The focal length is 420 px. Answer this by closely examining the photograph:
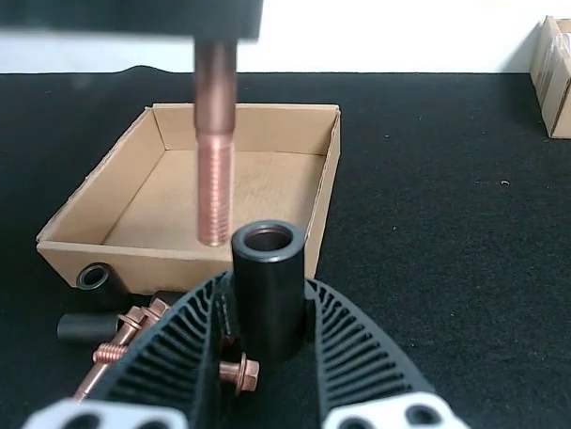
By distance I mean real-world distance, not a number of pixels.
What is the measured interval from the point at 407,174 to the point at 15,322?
0.280 meters

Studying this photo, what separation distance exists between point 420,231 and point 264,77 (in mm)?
277

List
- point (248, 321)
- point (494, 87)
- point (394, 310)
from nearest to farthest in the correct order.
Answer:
point (248, 321)
point (394, 310)
point (494, 87)

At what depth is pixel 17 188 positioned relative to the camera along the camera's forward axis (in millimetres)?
370

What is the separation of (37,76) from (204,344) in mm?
581

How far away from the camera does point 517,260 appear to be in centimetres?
24.7

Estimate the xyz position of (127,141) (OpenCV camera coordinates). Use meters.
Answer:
(-0.118, -0.054, 0.320)

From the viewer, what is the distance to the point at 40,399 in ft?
0.732

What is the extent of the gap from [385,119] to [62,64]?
42.4 cm

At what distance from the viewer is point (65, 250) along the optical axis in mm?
254

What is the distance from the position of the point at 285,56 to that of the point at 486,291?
0.333 m

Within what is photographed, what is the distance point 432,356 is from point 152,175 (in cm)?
25.1

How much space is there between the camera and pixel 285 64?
46.9 centimetres

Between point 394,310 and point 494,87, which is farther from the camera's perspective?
point 494,87

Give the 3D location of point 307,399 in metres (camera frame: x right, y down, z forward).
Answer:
(0.011, 0.090, 0.205)

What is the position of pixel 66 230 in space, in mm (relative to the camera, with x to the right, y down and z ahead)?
(-138, 10, 272)

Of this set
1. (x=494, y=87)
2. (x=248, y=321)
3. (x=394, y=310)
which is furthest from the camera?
(x=494, y=87)

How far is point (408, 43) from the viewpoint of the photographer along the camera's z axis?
418 mm

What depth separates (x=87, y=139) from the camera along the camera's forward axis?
416 mm

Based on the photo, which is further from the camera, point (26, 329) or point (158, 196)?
point (158, 196)

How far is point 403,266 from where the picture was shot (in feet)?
0.835

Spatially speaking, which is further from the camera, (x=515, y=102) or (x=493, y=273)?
(x=515, y=102)

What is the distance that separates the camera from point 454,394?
196 millimetres
